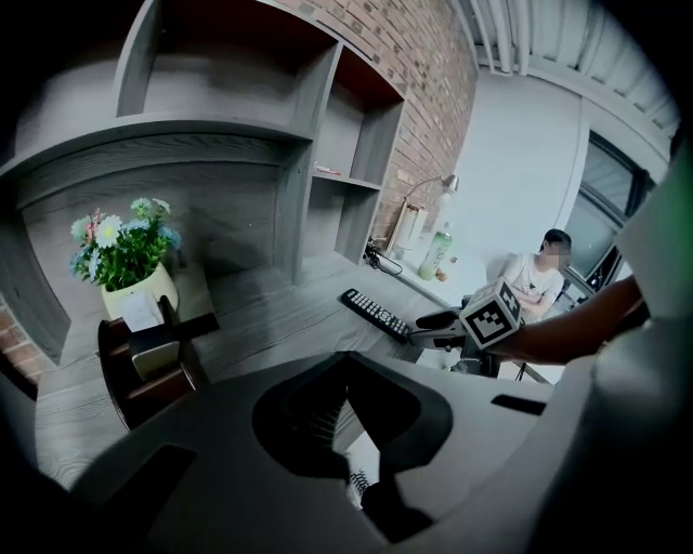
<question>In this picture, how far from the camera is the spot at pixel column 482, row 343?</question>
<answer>Roughly 19.0 centimeters.</answer>
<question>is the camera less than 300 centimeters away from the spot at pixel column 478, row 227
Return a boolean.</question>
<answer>True</answer>
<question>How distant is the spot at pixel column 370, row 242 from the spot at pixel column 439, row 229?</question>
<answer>They're about 126.5 centimeters apart.</answer>
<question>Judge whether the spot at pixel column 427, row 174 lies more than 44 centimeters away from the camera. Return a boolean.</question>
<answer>True</answer>
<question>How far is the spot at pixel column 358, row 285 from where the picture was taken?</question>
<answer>Around 49.0 centimeters.</answer>
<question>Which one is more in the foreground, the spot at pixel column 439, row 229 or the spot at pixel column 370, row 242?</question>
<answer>The spot at pixel column 370, row 242 is closer to the camera.</answer>
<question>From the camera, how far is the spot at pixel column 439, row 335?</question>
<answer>That's 25.1 centimeters.</answer>
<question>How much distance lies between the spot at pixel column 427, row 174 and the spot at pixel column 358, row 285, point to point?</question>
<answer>Approximately 94.9 centimeters.</answer>
